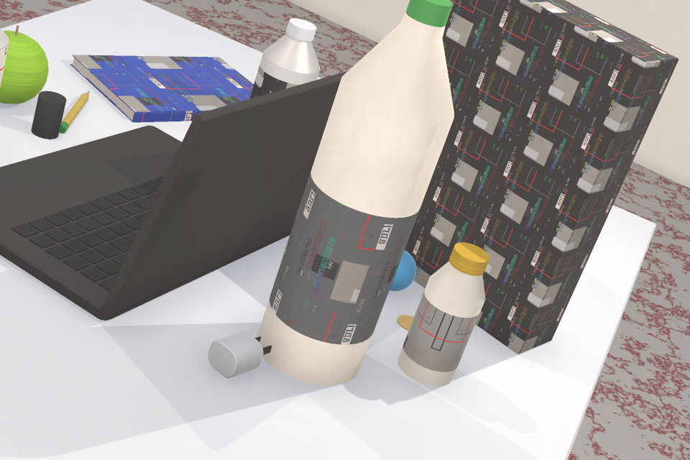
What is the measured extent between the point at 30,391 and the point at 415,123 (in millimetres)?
328

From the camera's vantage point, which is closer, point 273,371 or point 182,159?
point 182,159

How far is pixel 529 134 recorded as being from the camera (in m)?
1.08

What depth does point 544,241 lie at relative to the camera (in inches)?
42.68

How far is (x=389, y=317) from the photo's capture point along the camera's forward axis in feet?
3.64

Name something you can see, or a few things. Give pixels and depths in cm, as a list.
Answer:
- pen (74,112): 126.3 cm

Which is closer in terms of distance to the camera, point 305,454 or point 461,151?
point 305,454

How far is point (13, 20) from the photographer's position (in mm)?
3838

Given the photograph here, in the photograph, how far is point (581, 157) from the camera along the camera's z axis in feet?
3.44

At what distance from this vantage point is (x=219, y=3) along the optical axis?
15.122 feet

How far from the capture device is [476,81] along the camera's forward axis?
1104 millimetres

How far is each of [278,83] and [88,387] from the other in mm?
513

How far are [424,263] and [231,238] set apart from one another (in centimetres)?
20.4

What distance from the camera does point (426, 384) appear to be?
1029 millimetres

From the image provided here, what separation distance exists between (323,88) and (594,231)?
282 mm

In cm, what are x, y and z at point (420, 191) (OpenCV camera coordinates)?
(5.6, -2.9, 92.3)

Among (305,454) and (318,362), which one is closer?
(305,454)

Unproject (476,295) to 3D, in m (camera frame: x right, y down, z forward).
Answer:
(0.106, 0.052, 1.000)
